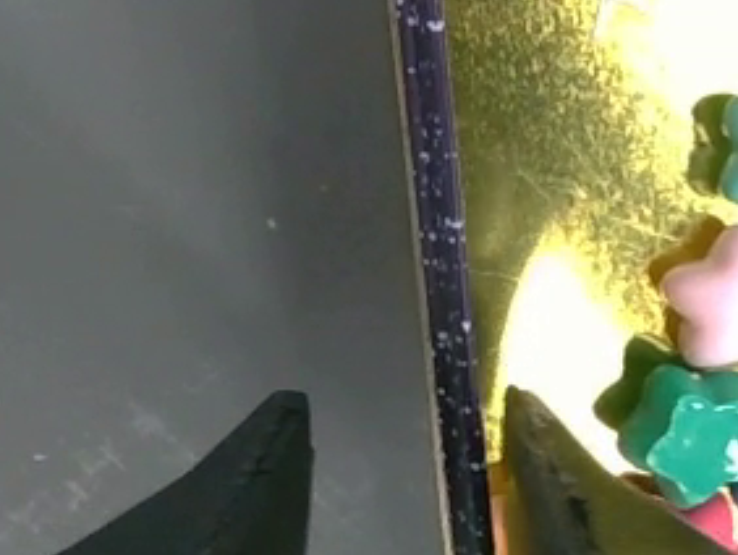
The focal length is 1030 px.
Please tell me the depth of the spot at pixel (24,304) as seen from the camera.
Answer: I'd estimate 174 mm.
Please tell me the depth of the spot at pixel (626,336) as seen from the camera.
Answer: I'd estimate 169 mm.
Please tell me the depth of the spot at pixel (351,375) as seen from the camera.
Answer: I'd estimate 178 mm.
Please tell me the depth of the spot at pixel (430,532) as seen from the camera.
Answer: I'd estimate 185 mm.
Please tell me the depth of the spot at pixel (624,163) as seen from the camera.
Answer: I'd estimate 164 mm.
